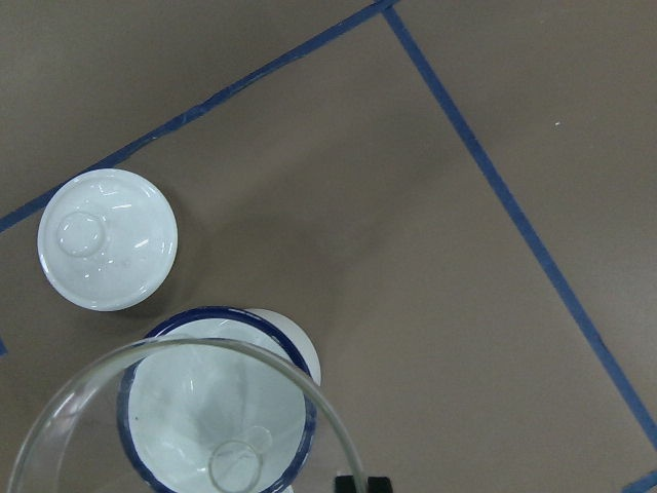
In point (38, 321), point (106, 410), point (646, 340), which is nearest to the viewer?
point (106, 410)

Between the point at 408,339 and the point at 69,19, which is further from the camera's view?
the point at 69,19

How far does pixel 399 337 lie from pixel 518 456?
0.117 m

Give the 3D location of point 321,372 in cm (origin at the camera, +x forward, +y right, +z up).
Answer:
(35.3, -0.5, -9.2)

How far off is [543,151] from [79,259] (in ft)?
1.134

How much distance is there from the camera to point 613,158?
0.348m

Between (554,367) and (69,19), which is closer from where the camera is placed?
(554,367)

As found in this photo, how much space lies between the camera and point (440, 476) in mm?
341

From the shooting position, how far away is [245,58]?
0.376 m

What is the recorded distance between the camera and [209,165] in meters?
0.372

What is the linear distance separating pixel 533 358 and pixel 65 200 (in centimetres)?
36.3

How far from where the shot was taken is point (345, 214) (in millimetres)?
361

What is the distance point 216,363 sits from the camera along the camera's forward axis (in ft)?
0.739

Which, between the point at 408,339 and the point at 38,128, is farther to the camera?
the point at 38,128

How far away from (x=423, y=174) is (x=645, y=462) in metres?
0.256

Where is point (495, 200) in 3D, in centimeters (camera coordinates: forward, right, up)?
(35.2, 12.3, 3.5)

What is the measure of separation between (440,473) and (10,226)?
383mm

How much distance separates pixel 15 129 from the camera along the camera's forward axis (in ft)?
1.271

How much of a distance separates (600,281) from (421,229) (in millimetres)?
132

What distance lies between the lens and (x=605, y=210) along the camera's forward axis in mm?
346

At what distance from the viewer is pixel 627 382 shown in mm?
335

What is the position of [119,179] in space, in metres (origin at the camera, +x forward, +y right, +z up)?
(0.358, -0.157, 0.052)

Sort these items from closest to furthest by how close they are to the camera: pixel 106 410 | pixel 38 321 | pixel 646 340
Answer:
pixel 106 410
pixel 646 340
pixel 38 321
